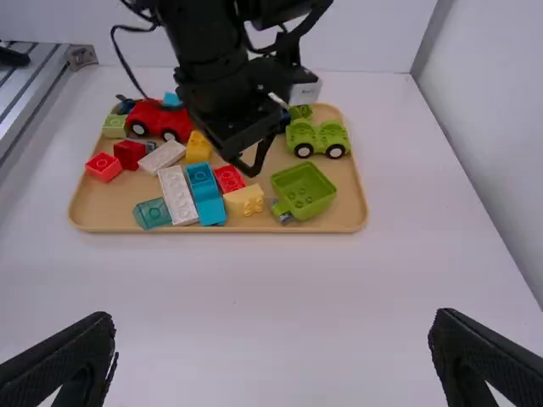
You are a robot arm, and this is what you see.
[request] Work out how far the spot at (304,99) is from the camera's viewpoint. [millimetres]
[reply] 345 mm, roughly.
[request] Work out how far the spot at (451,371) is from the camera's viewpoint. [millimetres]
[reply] 84 mm, roughly.
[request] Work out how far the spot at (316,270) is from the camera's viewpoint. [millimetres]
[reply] 390 mm, roughly.
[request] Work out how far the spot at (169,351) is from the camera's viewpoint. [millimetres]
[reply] 326 mm, roughly.
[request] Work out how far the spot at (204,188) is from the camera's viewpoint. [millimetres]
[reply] 427 mm, roughly.
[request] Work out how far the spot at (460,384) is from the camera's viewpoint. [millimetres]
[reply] 82 mm, roughly.
